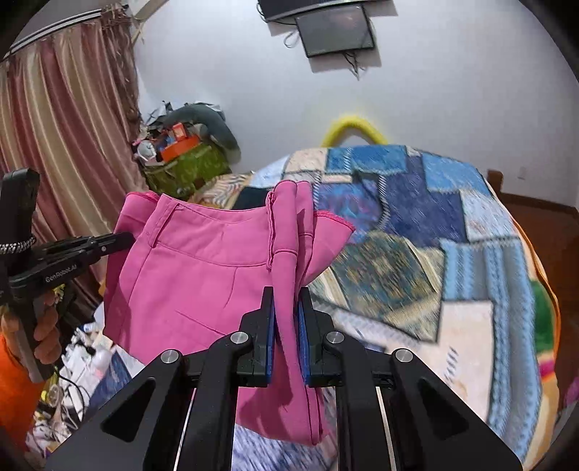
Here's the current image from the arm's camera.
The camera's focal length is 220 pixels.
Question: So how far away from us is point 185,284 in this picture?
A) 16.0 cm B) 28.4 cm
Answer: A

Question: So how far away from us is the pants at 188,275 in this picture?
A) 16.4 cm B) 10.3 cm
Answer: A

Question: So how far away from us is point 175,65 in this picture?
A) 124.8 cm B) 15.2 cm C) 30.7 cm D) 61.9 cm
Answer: A

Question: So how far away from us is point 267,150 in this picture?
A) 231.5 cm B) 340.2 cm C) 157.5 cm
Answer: C

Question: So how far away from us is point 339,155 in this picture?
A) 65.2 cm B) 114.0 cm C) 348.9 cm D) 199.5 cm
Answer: A

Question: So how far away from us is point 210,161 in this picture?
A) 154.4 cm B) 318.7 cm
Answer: A

